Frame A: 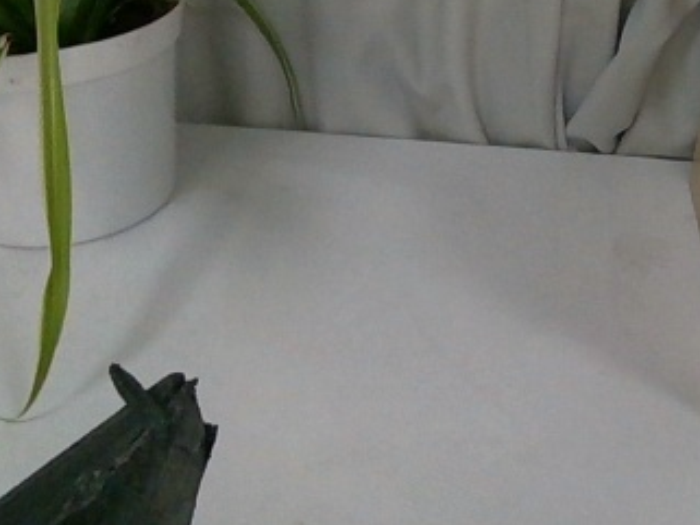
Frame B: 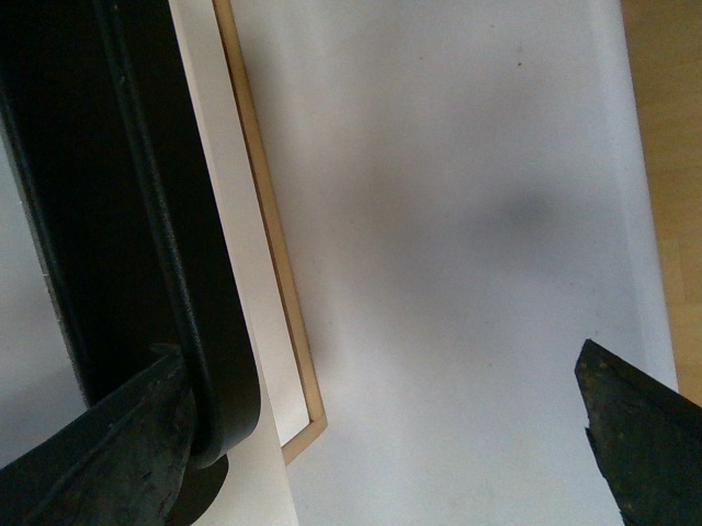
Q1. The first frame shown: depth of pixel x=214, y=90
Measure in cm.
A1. 67.8 centimeters.

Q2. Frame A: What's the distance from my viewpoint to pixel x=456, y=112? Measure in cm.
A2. 64.0 centimeters.

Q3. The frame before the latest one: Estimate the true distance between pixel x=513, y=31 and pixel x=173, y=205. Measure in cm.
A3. 25.6 centimeters.

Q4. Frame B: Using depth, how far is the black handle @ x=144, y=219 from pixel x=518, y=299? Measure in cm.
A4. 17.7 centimeters.

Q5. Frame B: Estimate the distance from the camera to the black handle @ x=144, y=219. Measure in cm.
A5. 8.7 centimeters.

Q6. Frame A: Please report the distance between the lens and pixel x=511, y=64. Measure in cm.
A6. 60.6 centimeters.

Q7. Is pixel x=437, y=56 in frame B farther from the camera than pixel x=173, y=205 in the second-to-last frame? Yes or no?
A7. No.

